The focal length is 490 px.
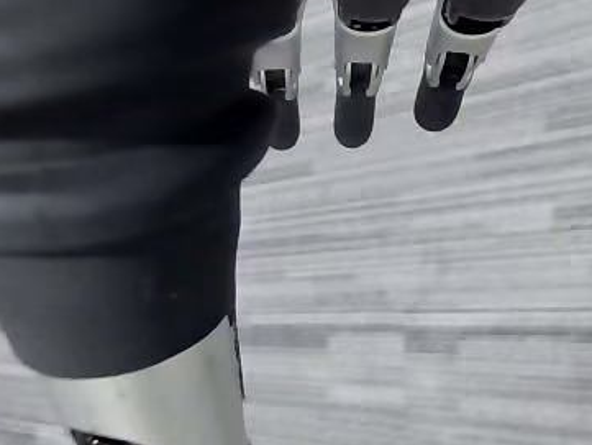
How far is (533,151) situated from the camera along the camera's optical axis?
57.1 cm

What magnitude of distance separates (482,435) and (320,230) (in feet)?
1.07

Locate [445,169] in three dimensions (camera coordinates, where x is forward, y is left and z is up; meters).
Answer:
(0.624, -0.188, 0.066)

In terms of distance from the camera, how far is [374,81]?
0.16 meters

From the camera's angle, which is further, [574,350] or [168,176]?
[574,350]

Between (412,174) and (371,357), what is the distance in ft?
0.79

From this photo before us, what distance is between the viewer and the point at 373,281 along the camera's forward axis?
64.2 cm

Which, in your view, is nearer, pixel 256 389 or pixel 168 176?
pixel 168 176

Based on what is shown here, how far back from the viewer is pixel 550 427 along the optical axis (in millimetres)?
501

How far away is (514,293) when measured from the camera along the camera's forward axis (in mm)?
548

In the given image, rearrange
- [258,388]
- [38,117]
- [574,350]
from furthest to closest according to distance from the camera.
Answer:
1. [258,388]
2. [574,350]
3. [38,117]

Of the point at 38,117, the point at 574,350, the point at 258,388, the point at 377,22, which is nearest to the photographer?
the point at 38,117

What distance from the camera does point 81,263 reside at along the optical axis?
0.05 meters

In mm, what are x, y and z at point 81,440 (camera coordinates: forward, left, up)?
(65, 28, -29)

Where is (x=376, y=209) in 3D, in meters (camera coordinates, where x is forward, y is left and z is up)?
(0.664, -0.109, 0.018)

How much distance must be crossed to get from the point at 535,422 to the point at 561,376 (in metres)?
0.06

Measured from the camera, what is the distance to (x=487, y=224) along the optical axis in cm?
58.0

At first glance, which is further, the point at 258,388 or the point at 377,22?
the point at 258,388

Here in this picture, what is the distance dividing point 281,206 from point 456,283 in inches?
11.34

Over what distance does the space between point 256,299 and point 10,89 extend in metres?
0.71

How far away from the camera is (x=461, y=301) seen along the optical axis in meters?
0.58

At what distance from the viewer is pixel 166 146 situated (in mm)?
52
